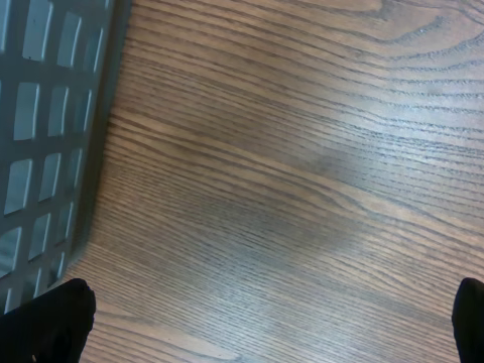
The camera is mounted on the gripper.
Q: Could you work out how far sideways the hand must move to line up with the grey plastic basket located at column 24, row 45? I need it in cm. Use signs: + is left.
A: 10.7
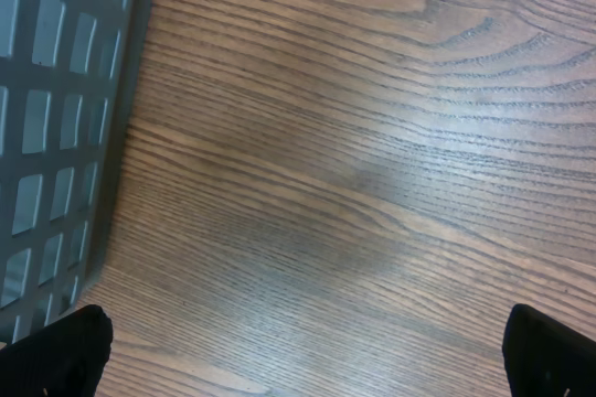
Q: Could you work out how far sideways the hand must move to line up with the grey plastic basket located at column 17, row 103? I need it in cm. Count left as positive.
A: 10.5
